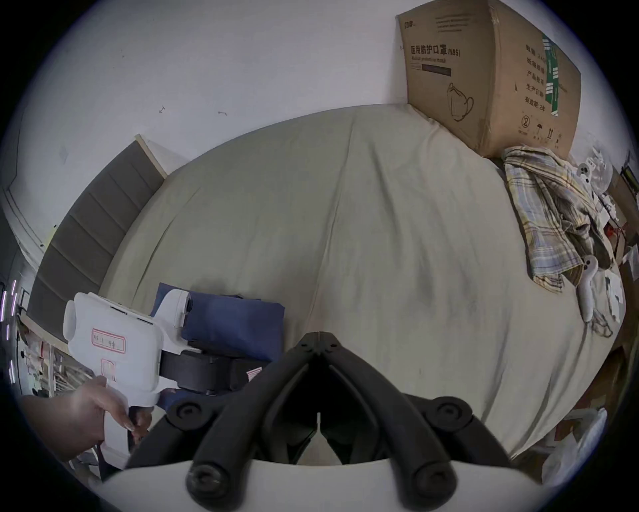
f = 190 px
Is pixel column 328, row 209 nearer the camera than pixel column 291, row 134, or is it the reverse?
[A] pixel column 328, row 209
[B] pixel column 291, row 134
[A]
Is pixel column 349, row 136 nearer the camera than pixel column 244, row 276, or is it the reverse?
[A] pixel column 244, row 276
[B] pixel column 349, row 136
[A]
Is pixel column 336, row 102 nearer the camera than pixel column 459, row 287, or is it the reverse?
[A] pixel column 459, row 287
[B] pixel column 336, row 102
[A]
